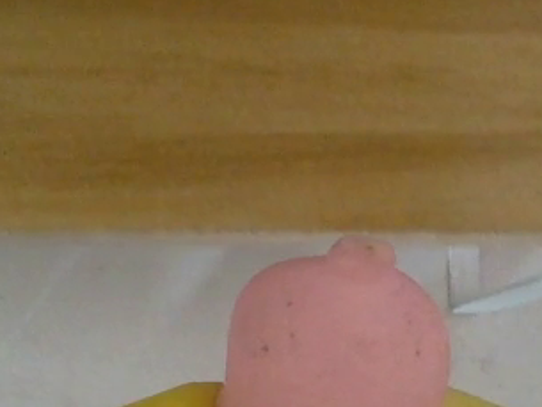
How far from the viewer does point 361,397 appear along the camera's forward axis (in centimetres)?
7.7

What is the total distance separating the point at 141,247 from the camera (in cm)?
28.1

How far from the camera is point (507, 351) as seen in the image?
26.1 cm

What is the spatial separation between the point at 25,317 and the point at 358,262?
224 millimetres

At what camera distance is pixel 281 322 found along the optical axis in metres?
0.080

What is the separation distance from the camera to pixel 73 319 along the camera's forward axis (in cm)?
27.7

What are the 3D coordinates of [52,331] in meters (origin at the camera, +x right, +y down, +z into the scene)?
(-0.084, 0.049, 0.277)

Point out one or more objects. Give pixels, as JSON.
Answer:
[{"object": "shelf", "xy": [187, 9]}]

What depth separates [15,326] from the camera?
279mm

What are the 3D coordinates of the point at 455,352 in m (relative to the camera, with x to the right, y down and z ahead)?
(0.070, 0.056, 0.263)

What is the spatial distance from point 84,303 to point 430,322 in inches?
8.55

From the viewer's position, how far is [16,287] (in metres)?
0.282

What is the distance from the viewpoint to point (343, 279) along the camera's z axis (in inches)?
3.26
